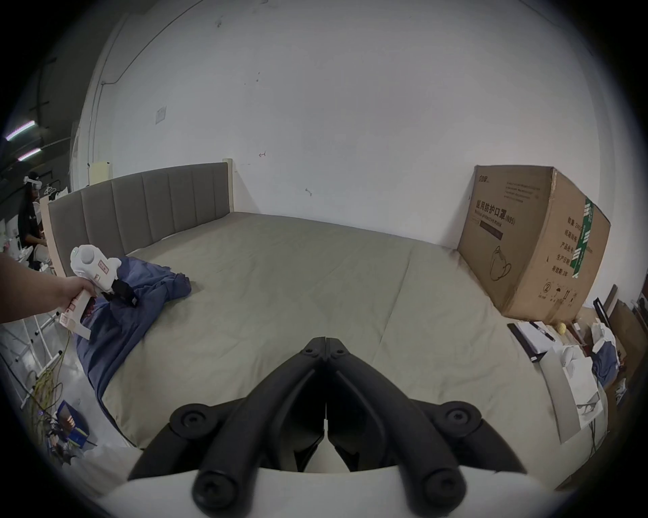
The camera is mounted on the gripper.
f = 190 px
depth reading for the spot at pixel (221, 228) (mm) ... 911
far object the spot at pixel (453, 266) vs the spot at pixel (458, 320) ... spot at pixel (453, 266)
range to the spot at pixel (296, 280) (mm) ... 543
estimated depth of the spot at pixel (238, 254) (mm) ... 658
3D dist the spot at pixel (453, 266) to the spot at pixel (229, 311) (mm) ... 861
the spot at pixel (296, 280) / the spot at pixel (458, 320) distance (mm) ... 470
